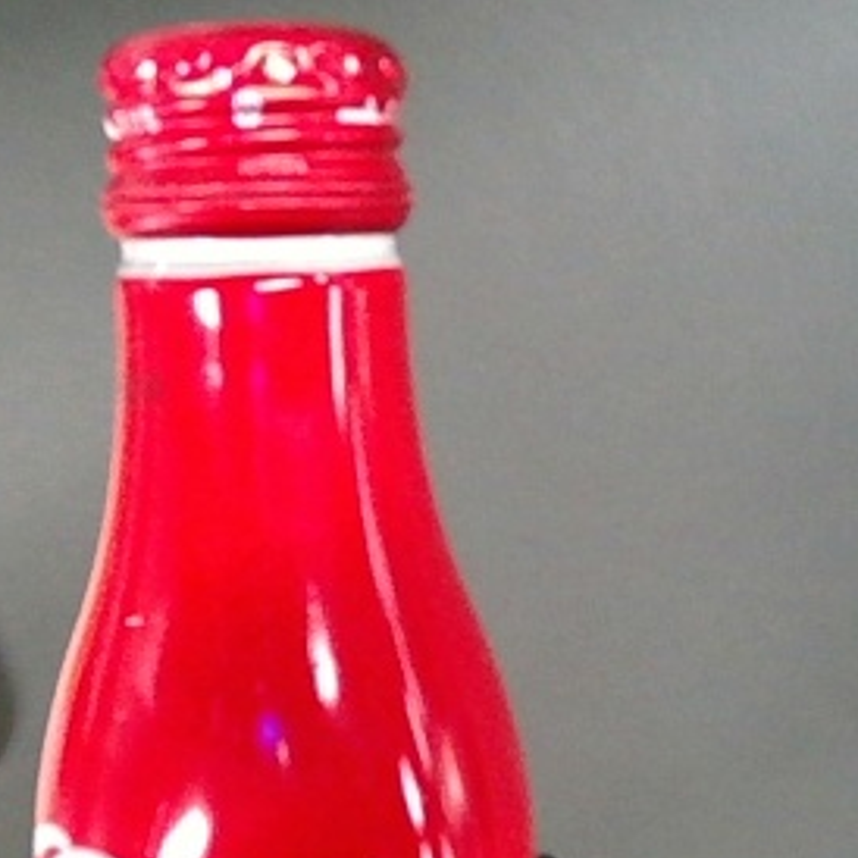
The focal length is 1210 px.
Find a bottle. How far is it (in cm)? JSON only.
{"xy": [289, 843], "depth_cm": 9.7}
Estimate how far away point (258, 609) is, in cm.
9.8
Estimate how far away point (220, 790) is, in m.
0.097
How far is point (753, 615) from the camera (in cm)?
40.9
